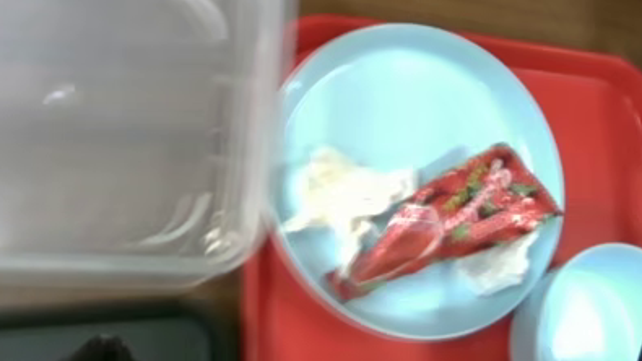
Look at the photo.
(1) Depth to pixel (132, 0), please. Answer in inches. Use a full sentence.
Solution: Pixel (132, 0) is at a depth of 12.1 inches.
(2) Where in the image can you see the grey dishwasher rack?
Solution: This photo doesn't show any grey dishwasher rack.
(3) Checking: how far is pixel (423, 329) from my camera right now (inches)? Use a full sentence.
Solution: Pixel (423, 329) lies at roughly 11.2 inches from the camera.
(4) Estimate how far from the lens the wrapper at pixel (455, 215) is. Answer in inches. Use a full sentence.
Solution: The wrapper at pixel (455, 215) sits 11.4 inches from the camera.
